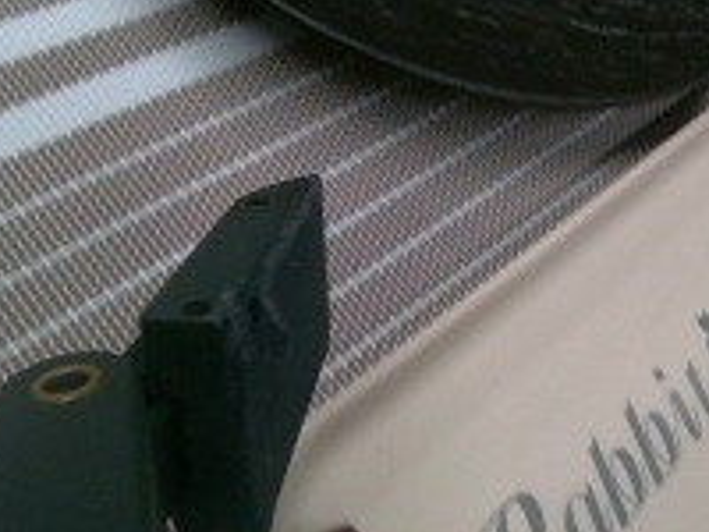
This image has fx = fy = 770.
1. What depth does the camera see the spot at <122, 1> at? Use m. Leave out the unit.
0.196
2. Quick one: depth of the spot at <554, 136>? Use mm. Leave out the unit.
208
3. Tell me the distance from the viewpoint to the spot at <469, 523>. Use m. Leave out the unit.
0.151
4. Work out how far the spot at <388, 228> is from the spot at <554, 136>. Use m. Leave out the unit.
0.060
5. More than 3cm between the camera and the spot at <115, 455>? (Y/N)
Y
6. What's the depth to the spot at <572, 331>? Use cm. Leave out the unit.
17.6
